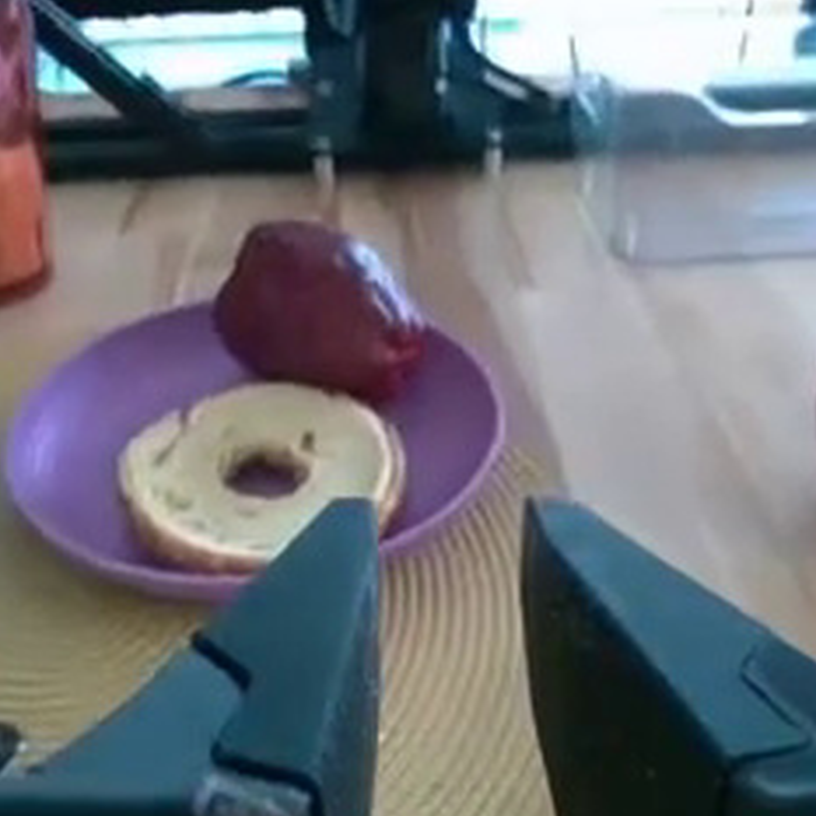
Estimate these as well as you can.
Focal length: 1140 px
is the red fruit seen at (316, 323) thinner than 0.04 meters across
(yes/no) no
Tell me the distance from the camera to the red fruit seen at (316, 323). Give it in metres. about 0.454 meters
